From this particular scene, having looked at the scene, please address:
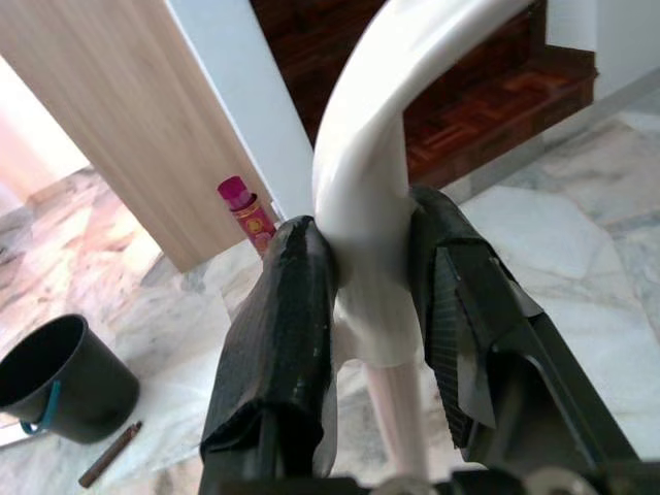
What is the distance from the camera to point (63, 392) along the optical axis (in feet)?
3.39

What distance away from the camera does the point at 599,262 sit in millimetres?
1025

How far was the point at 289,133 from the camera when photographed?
3.441 feet

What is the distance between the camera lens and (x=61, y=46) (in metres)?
1.16

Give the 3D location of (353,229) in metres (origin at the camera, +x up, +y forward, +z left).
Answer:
(0.002, 0.082, -0.004)

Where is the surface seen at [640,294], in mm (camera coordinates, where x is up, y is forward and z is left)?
(-118, 933, -696)

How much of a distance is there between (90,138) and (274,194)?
667mm

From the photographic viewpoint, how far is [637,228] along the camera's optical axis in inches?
41.75

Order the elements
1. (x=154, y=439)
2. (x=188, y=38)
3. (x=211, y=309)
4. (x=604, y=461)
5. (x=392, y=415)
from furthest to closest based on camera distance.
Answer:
(x=211, y=309) > (x=154, y=439) > (x=188, y=38) > (x=392, y=415) > (x=604, y=461)

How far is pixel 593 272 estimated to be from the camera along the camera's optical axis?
100.9cm

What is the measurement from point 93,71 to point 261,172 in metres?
0.62

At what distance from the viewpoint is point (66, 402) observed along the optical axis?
105.0cm

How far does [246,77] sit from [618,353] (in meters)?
1.00

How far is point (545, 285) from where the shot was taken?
1.03 meters

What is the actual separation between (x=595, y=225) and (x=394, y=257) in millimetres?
1237

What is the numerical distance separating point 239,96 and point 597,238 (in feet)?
3.18

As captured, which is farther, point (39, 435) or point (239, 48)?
point (39, 435)

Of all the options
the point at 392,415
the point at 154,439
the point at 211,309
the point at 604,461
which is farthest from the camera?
the point at 211,309

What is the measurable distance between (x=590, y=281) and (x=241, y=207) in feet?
3.32

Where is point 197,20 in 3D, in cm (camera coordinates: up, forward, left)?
(46.8, 87.9, 28.1)

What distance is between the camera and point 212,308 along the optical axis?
1431 millimetres

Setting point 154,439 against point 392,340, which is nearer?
point 392,340

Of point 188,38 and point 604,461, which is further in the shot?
point 188,38
